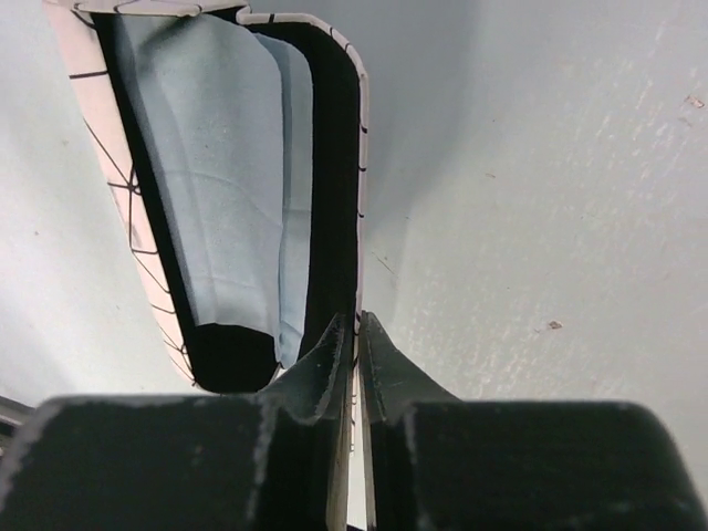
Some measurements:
the spot at [498, 322] depth from viewpoint:
6.7 inches
estimated depth of the spot at [221, 306]:
7.6 inches
the spot at [675, 197] depth (from camera):
4.9 inches
